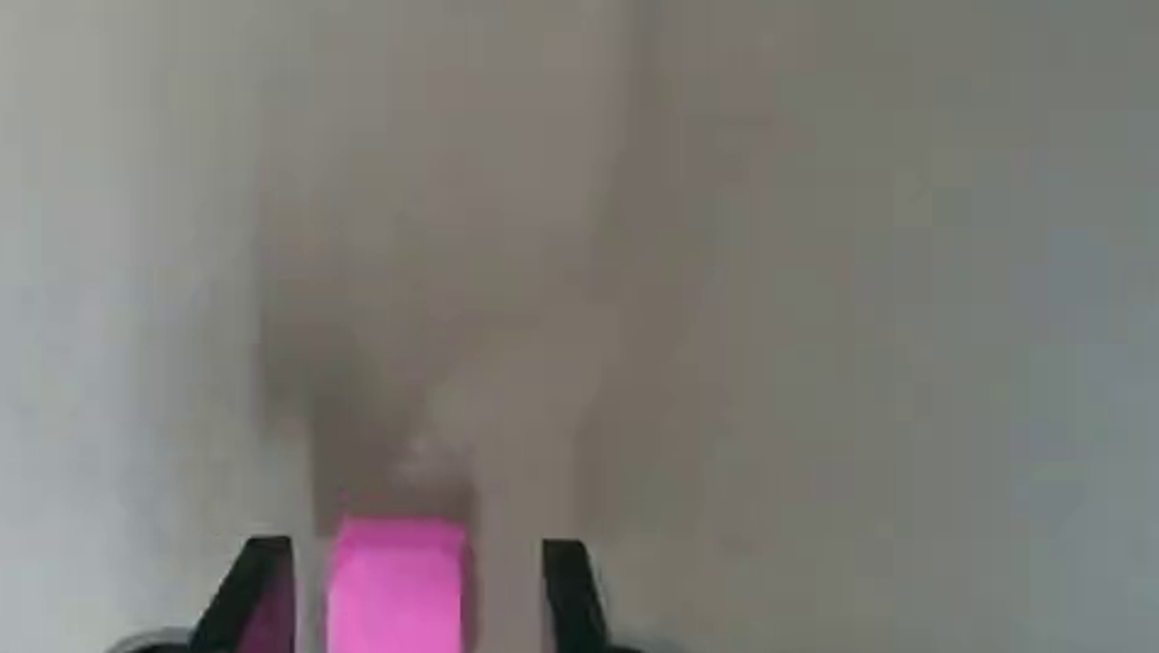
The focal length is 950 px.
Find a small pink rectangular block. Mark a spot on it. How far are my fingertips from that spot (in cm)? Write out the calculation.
Where the fingertips would meet: at (419, 585), depth ≈ 15.6 cm
Small pink rectangular block: at (393, 620), depth ≈ 16.6 cm
Ahead = object depth - fingertip depth = 16.6 - 15.6 = 1.0 cm
Right of the fingertips ≈ -0.5 cm
Down from the fingertips ≈ 0.9 cm
Distance = √(ahead² + right² + down²) = √(1.0² + (-0.5)² + 0.9²) = 1.4 cm
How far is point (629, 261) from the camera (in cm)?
16.4
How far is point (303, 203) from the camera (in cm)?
16.5
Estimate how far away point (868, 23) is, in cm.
15.5
